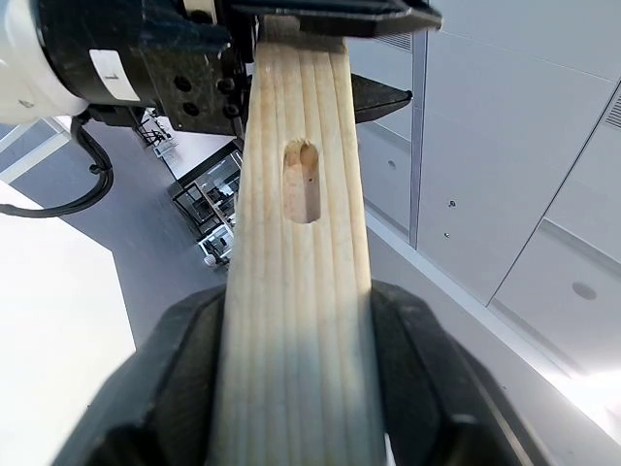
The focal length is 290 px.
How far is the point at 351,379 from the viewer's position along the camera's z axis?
0.075m

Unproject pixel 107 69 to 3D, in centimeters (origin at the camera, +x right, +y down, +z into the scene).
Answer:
(-7.6, -7.0, 11.0)

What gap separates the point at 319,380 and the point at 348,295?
2.4 cm

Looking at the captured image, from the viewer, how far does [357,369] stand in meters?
0.076

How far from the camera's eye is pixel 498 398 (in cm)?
5.6

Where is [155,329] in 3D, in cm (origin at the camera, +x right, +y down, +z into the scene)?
(-3.5, 1.7, 6.8)

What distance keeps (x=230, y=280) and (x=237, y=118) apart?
0.073 m

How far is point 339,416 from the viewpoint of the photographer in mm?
72

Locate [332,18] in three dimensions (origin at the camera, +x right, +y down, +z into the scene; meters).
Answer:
(0.008, -0.079, 0.099)

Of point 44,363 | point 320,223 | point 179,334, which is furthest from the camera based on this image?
point 44,363

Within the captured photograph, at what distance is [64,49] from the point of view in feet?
0.345

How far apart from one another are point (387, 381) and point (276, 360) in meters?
0.028

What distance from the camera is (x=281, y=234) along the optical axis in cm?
8.9

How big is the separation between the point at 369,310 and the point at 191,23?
110 mm

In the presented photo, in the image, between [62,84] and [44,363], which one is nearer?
[62,84]

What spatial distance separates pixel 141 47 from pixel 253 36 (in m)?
0.042

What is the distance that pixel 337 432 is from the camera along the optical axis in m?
0.071

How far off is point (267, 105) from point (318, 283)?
2.70 inches

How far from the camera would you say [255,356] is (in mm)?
77

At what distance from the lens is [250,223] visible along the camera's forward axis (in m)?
0.091

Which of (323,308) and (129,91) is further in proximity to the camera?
(129,91)

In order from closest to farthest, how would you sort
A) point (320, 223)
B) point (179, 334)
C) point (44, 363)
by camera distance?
point (179, 334) → point (320, 223) → point (44, 363)
